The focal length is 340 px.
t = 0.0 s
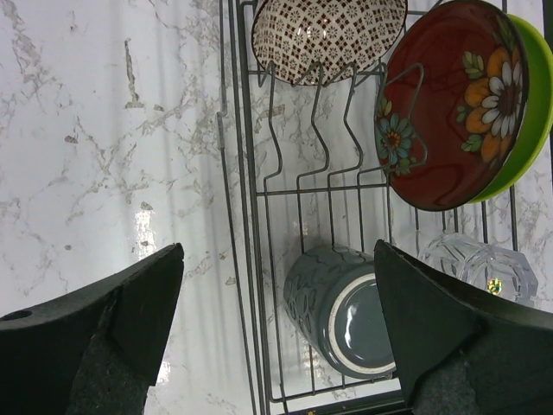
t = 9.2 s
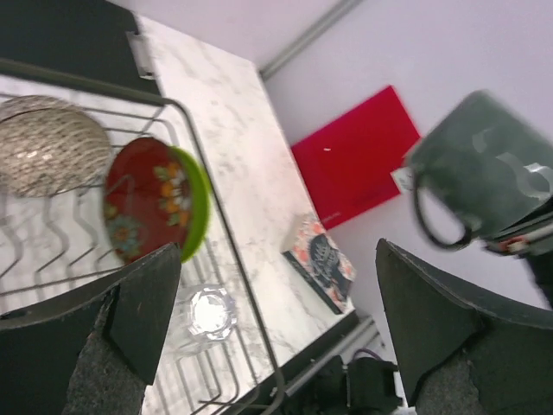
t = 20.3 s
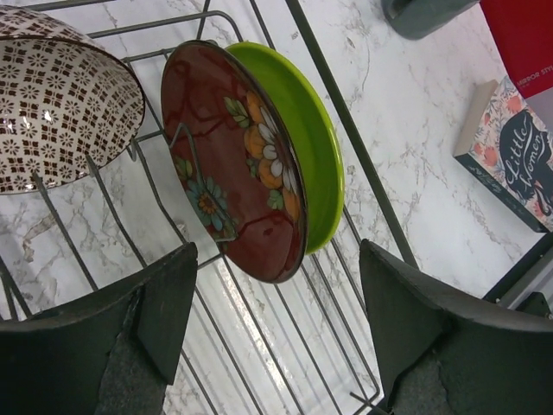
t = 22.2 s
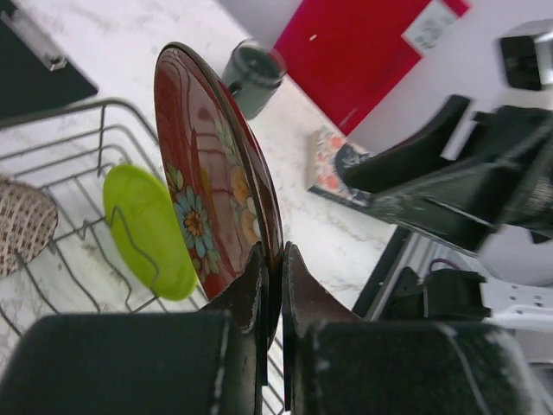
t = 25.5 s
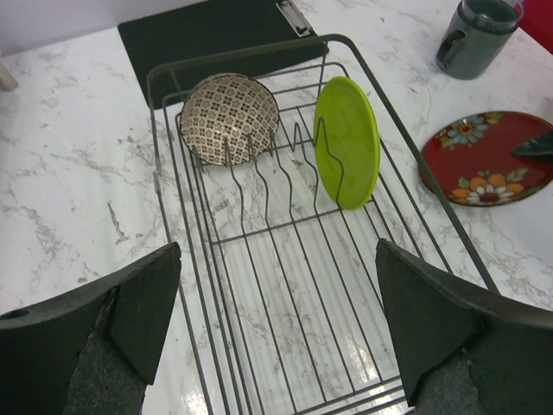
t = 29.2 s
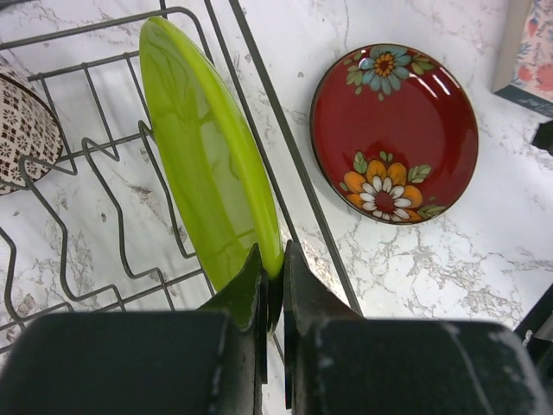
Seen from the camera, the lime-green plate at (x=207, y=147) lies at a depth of 6.6 inches.
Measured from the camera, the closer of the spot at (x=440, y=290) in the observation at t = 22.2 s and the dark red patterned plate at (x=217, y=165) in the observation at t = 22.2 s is the dark red patterned plate at (x=217, y=165) in the observation at t = 22.2 s.
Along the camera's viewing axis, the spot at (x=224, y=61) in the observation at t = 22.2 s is 24.8 inches out.
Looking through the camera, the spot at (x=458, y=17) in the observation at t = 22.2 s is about 21.0 inches away.
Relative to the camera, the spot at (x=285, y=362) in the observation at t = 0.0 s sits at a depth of 13.2 inches.
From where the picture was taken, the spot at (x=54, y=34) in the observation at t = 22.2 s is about 18.8 inches away.
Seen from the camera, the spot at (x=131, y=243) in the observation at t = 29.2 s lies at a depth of 10.2 inches.
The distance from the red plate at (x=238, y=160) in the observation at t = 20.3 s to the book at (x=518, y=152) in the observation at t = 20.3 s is 17.1 inches.
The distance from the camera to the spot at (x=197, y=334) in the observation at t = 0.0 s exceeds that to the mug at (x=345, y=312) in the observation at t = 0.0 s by 3.6 inches.
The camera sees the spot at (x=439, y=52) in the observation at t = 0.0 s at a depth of 10.4 inches.
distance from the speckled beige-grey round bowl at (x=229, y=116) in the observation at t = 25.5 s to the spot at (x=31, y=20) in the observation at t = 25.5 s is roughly 14.8 inches
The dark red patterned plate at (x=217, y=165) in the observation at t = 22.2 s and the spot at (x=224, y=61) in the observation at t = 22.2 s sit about 21.6 inches from each other.
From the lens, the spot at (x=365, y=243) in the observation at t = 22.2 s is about 23.9 inches away.
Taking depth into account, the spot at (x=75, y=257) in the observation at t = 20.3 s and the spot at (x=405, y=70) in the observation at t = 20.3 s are 16.2 inches apart.
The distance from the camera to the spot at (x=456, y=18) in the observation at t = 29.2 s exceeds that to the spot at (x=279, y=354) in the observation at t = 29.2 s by 11.3 inches.
